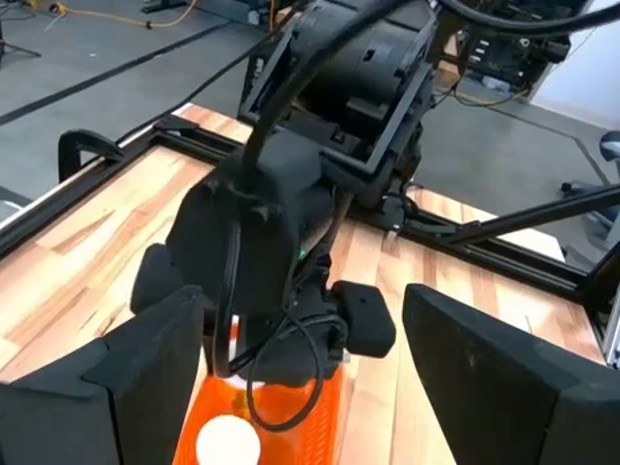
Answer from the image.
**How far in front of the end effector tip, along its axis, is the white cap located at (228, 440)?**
13.8 cm

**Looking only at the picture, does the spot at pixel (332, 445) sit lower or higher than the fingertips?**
Lower

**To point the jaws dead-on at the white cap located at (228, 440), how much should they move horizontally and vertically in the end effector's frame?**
Left by 3.9 cm / down by 18.9 cm

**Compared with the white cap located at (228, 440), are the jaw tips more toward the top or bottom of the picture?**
Top

